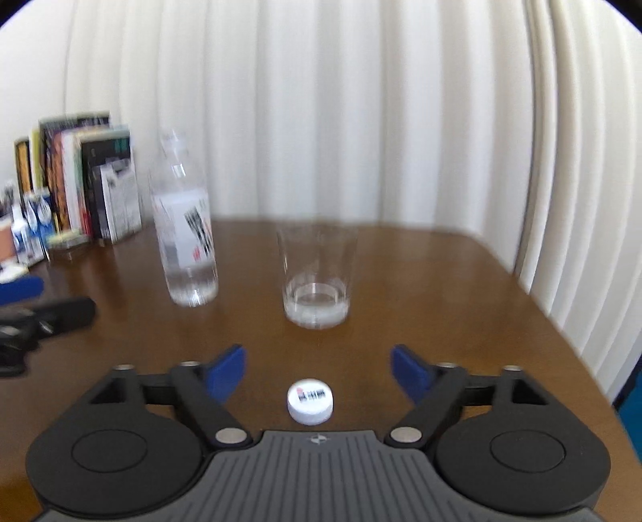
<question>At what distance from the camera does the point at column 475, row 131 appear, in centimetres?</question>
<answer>48.7 centimetres.</answer>
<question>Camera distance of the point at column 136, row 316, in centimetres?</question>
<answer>27.8 centimetres.</answer>
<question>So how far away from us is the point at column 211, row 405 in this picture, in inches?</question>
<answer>2.6 inches.</answer>
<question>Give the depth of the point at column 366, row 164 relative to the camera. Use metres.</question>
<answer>0.593 metres.</answer>
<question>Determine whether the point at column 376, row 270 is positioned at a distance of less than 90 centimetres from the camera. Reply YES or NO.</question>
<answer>YES.</answer>
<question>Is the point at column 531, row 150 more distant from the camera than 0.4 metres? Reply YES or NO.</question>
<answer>YES.</answer>
